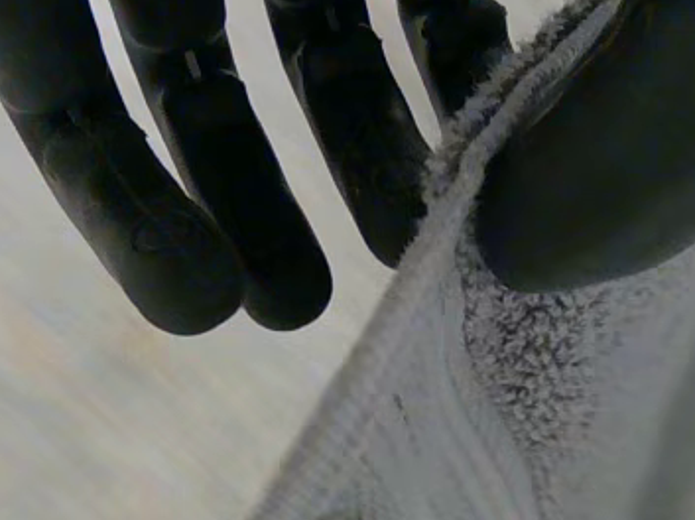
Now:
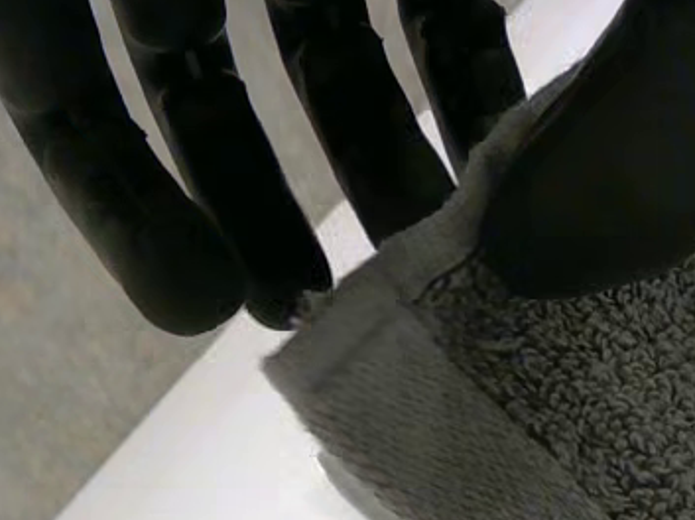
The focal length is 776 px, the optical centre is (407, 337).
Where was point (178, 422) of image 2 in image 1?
out of view
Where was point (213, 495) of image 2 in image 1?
out of view
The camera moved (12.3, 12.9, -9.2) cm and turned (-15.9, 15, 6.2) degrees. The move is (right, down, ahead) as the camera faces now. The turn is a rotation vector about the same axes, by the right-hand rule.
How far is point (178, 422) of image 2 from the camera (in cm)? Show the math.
In image 1: out of view, so can't triangulate
Depth ≈ 61.9 cm
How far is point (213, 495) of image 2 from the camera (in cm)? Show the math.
In image 1: out of view, so can't triangulate
Depth ≈ 49.8 cm
